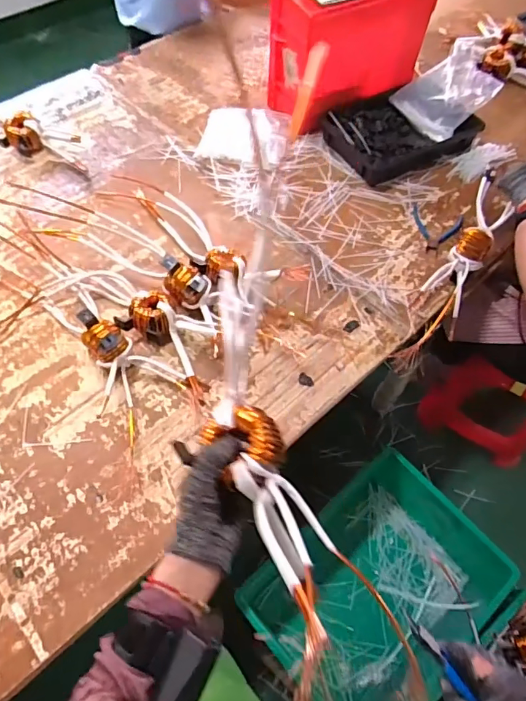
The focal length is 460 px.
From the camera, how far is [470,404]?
1407 mm

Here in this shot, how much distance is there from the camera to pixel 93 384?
0.876 m

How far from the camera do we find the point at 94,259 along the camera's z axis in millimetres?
1042

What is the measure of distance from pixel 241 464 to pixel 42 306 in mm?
700

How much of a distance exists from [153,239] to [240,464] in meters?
0.731

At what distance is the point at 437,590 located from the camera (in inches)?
45.88

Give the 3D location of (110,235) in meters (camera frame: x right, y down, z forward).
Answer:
(-0.334, -0.250, 1.046)

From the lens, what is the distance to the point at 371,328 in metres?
0.936

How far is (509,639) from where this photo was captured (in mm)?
979

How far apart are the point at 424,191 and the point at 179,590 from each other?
3.469ft

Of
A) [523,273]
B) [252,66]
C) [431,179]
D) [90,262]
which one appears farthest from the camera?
[252,66]

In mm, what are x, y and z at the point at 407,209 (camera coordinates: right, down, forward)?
(347, -335, 1111)

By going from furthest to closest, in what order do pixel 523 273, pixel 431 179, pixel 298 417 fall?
pixel 431 179 > pixel 523 273 > pixel 298 417

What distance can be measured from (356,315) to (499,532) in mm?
1048

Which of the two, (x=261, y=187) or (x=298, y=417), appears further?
(x=261, y=187)

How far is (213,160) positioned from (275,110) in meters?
0.234

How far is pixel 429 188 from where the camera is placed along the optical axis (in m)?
1.143

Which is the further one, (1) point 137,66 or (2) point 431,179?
(1) point 137,66

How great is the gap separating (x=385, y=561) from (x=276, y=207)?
96.8 centimetres

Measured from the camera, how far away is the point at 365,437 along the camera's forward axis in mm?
1521

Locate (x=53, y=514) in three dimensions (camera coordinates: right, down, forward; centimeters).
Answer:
(-33.9, 26.7, 75.7)

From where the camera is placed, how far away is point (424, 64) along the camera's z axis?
1.382 m

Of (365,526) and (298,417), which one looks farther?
(365,526)
